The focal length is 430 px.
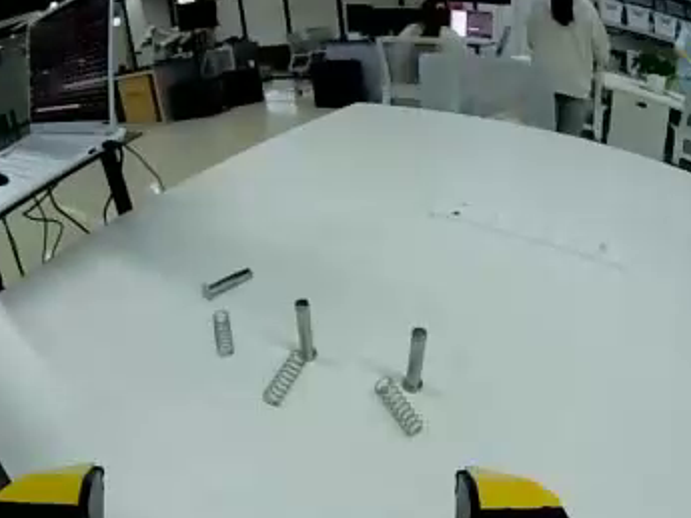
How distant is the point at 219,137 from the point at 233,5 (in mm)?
2780

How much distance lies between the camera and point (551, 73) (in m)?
1.154

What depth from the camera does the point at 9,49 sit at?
3.470 meters

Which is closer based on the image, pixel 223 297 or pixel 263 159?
pixel 223 297

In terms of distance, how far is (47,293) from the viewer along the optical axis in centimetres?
41.9

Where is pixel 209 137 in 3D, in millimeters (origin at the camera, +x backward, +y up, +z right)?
(-3513, 1103, -1169)

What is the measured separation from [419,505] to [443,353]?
0.474 ft

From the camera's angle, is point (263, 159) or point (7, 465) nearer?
point (7, 465)

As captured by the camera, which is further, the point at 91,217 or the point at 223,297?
the point at 91,217

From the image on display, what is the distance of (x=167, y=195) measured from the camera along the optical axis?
64.5 centimetres

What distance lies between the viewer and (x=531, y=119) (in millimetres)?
1200

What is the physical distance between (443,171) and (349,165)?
0.164 m

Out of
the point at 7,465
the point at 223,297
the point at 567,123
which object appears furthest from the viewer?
the point at 567,123

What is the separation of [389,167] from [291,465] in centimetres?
56.0

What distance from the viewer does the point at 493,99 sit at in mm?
1212

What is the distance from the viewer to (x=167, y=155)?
314.4 cm

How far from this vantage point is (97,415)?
28.3 cm

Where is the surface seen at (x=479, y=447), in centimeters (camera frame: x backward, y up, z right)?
(-27.5, -13.2, 10.2)

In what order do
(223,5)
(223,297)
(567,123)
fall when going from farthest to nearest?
1. (223,5)
2. (567,123)
3. (223,297)

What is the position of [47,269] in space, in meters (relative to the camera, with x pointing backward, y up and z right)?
(-0.464, -0.007, -0.394)

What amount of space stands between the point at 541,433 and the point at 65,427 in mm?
379

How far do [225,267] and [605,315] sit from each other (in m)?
0.429

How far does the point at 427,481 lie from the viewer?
25.4 cm
